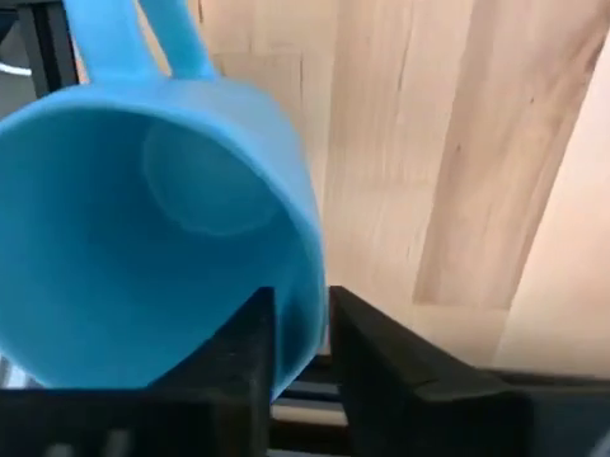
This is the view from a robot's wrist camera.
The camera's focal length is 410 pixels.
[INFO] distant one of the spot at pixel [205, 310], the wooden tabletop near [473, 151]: wooden tabletop near [473, 151]
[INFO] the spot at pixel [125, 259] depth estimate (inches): 5.4
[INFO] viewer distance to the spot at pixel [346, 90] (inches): 6.2
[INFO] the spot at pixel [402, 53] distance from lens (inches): 6.0
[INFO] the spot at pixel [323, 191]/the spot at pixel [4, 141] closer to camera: spot at pixel [4, 141]
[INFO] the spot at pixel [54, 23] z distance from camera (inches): 5.8
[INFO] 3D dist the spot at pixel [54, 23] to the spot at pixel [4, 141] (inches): 3.9
